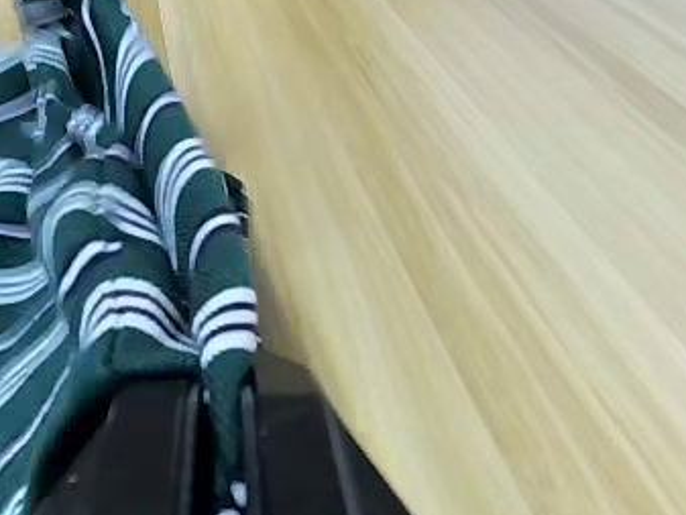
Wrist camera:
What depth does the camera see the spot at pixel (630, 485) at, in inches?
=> Roughly 7.8 in.
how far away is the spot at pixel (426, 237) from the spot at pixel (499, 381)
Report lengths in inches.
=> I'd say 3.0 in.
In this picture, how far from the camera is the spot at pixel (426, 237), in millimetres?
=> It's about 274 mm away.
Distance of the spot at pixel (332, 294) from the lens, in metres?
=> Estimated at 0.237 m.
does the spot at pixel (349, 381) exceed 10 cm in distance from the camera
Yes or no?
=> yes
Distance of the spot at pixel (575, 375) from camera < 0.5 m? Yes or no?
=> yes
